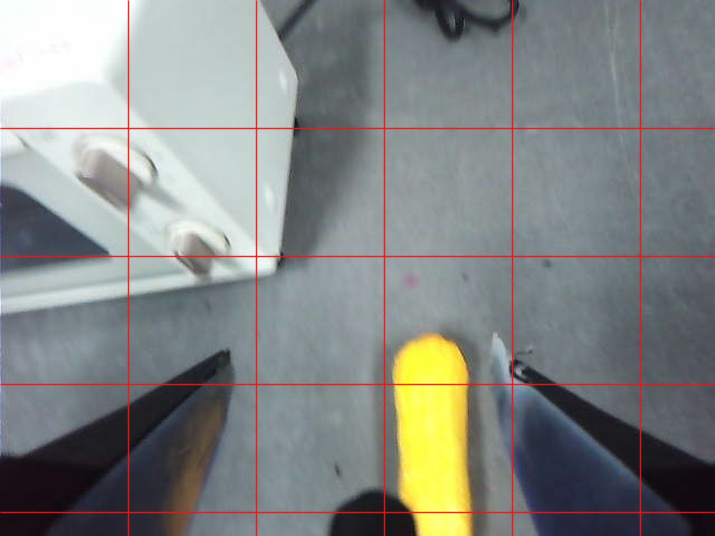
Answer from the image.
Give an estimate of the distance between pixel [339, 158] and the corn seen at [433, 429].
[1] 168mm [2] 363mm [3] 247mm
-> [3] 247mm
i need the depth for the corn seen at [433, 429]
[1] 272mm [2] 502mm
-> [1] 272mm
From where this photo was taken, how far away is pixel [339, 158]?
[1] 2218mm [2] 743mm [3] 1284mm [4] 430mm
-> [4] 430mm
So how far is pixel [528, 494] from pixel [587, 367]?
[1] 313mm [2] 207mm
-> [2] 207mm
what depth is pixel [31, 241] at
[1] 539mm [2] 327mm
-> [2] 327mm
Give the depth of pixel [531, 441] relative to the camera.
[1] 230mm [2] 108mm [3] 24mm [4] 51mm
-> [2] 108mm
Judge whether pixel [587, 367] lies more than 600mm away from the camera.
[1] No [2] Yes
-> [1] No
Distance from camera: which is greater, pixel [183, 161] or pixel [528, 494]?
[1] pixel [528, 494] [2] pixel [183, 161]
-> [2] pixel [183, 161]
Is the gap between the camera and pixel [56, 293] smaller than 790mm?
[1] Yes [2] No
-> [1] Yes
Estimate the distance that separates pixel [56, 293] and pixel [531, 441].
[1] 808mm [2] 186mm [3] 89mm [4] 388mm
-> [4] 388mm
